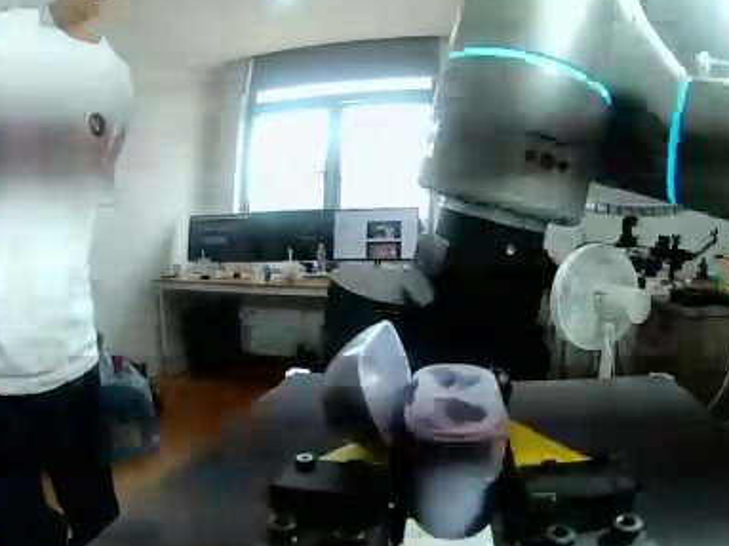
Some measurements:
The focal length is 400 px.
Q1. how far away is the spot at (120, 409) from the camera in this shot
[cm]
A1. Approximately 160.4 centimetres.

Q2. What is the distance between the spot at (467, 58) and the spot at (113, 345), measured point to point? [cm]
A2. About 279.4 centimetres apart.

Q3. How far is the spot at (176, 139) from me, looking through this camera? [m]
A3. Depth: 2.769 metres.

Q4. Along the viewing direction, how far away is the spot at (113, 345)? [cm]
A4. Depth: 227.1 centimetres.

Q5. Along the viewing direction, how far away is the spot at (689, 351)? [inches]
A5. Maybe 43.0 inches.

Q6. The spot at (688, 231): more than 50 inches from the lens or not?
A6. Yes

